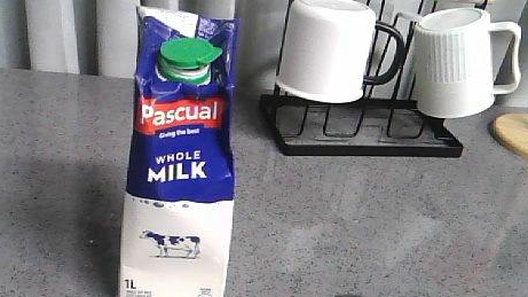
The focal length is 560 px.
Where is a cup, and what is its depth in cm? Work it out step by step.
Position in the image: (330, 30)
Endpoints: (285, 40), (401, 63)
Apparent size = sqrt((401 - 285)^2 + (63 - 40)^2) = 118 px
Actual size: about 12.4 cm
Depth = focal length * actual size / apparent size = 560 * 12.4 / 118 = 58.8 cm
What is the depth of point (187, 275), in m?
0.383
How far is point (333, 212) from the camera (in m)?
0.546
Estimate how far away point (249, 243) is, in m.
0.489
